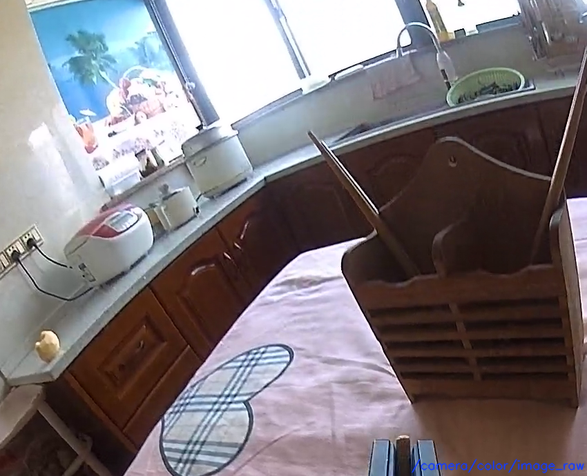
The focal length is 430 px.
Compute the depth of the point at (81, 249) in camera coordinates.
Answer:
Roughly 1.34 metres from the viewpoint.
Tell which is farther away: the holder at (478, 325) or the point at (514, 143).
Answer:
The point at (514, 143) is the farther one.
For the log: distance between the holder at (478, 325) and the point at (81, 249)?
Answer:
Roughly 1.39 metres in a straight line.
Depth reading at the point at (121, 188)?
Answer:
That's 1.84 metres.
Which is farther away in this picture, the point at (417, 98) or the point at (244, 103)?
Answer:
Probably the point at (244, 103).
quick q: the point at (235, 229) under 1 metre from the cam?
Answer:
no
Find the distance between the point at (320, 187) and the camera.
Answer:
Approximately 1.64 metres.
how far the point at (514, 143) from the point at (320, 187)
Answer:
Roughly 0.73 metres in a straight line.
